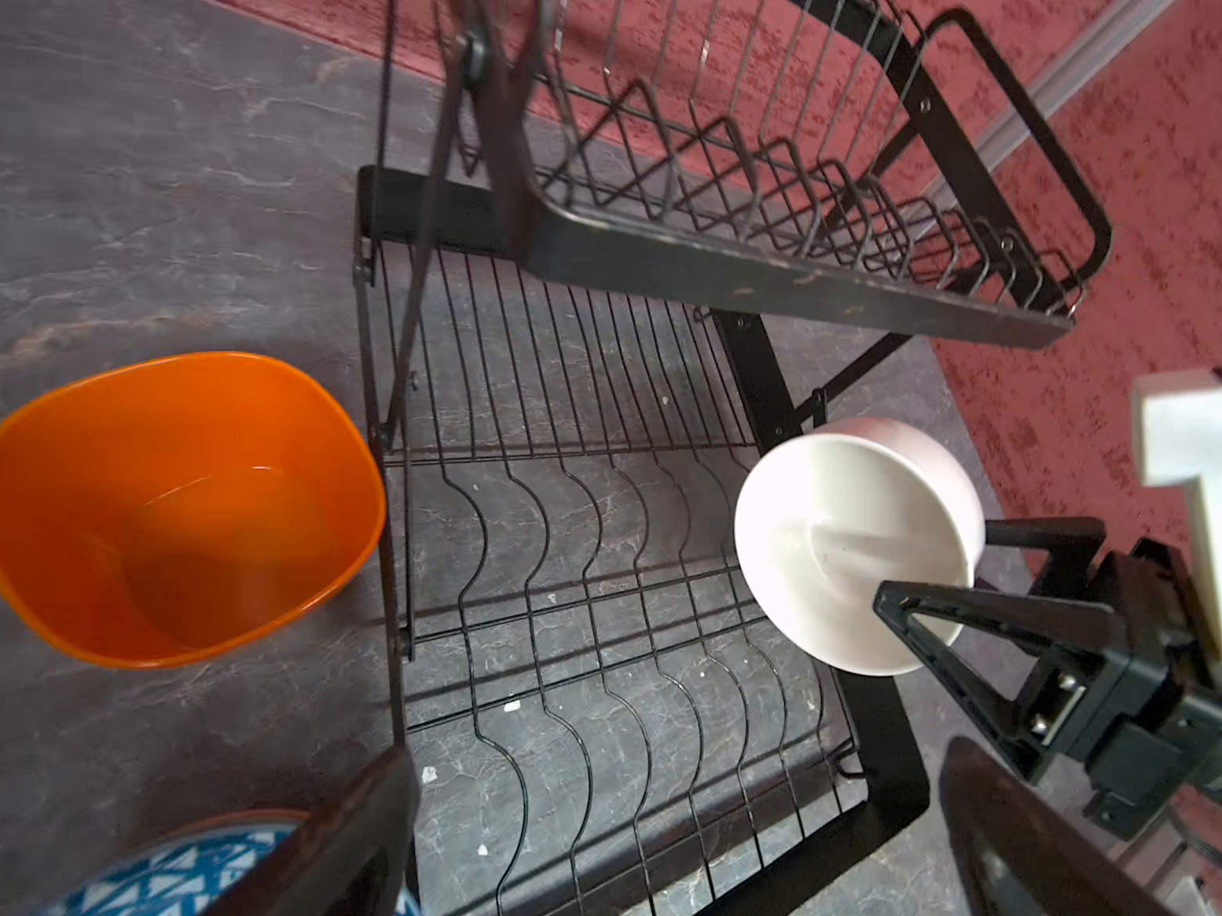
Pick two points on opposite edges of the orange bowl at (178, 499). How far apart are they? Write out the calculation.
Real size ≈ 12.0 cm
Edges: (123, 368), (230, 648)
Size in pixels = √((230 − 123)² + (648 − 368)²) = 300 px
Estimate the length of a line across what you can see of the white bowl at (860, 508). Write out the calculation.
Real size ≈ 10.7 cm
Edges: (790, 639), (921, 432)
Size in pixels = √((921 − 790)² + (639 − 432)²) = 245 px
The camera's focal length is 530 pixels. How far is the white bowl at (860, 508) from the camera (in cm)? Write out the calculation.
Depth = focal length × real size / size in pixels = 530 × 10.7 / 245 = 23.1 cm
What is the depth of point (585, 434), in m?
0.362
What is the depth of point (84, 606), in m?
0.197
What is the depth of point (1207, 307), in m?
0.536
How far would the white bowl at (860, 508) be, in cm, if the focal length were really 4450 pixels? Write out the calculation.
Depth = focal length × real size / size in pixels = 4450 × 10.7 / 245 = 194.3 cm
